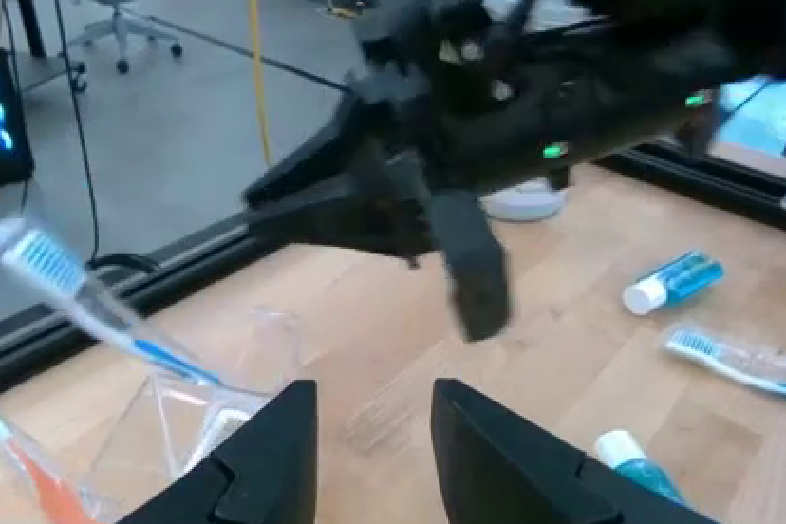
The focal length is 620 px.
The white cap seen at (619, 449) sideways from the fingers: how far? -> Right by 154 mm
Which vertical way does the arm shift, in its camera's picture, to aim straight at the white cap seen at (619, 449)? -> Down
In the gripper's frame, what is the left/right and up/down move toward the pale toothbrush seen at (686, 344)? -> Right by 245 mm, then down by 122 mm
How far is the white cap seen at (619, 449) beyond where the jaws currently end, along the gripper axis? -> 186 mm
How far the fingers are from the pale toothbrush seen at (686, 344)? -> 398 mm
